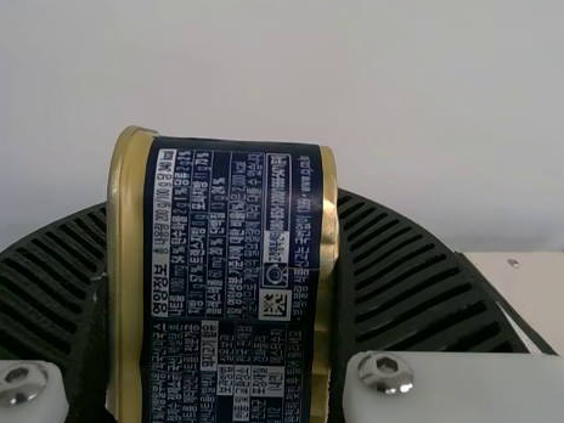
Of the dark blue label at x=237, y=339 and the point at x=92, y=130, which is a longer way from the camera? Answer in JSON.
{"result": "point at x=92, y=130"}
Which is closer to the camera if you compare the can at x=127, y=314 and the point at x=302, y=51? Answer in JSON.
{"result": "can at x=127, y=314"}
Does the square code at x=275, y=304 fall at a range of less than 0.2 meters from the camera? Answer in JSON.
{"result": true}
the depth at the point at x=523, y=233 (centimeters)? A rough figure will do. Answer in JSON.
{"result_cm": 62}
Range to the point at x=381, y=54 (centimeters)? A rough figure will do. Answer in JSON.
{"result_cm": 39}
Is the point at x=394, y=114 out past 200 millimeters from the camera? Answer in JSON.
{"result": true}
